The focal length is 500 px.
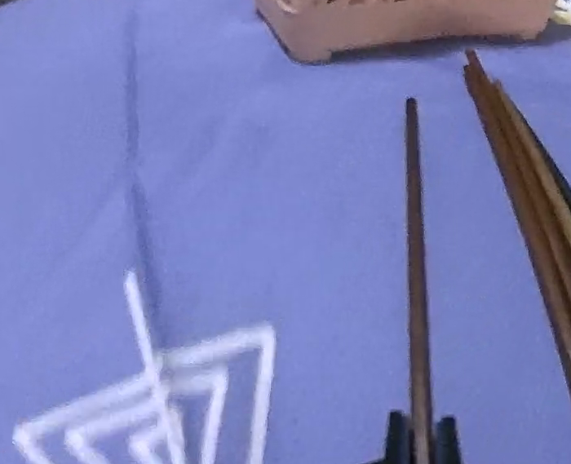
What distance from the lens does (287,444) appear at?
11.9cm

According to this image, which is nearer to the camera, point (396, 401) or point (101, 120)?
point (396, 401)

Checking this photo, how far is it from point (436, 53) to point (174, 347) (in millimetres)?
186

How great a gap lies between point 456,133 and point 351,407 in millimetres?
120

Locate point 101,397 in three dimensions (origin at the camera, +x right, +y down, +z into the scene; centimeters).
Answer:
(-5.3, 4.3, 12.8)

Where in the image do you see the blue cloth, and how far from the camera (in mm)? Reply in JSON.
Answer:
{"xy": [3, 168], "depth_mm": 196}

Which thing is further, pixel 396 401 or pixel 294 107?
pixel 294 107

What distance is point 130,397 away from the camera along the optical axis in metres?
0.128

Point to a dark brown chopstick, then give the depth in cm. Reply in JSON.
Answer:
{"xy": [415, 258], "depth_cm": 15.2}

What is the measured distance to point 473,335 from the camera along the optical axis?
5.29 inches

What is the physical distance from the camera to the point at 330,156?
183mm

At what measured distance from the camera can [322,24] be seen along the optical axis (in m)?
0.213

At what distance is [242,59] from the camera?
0.762 feet

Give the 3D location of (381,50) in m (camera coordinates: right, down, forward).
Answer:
(0.042, -0.090, 0.233)

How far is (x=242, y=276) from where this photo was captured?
15.1 cm

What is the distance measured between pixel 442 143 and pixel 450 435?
119 mm

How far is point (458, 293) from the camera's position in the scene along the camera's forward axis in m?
0.143

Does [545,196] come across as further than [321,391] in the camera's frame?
Yes

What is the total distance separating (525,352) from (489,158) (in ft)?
0.271
